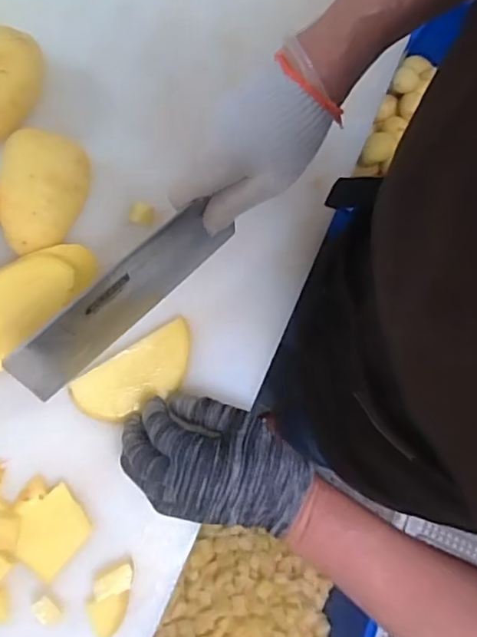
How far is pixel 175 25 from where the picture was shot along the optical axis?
54.4cm

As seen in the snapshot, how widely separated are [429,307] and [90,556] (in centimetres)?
31.3

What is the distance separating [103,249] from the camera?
51.2 cm

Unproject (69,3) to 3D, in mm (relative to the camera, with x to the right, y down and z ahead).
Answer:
(-185, -345, 532)

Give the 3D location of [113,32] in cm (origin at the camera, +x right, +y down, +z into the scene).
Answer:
(-13.6, -30.9, 53.6)

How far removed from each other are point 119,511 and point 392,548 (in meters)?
0.198

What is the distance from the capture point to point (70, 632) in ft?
1.435

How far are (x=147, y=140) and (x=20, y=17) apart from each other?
0.647 ft

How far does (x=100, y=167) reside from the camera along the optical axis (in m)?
0.498

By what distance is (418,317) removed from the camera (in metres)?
0.302

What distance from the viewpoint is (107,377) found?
444 mm

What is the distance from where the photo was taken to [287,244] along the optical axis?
482 millimetres

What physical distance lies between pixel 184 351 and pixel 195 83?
27.7 centimetres

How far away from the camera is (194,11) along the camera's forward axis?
1.809 ft

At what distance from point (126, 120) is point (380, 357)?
31.8 cm

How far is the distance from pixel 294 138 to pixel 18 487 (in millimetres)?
333

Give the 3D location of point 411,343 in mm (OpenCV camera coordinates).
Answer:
(86, 8, 308)

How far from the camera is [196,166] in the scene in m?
0.515
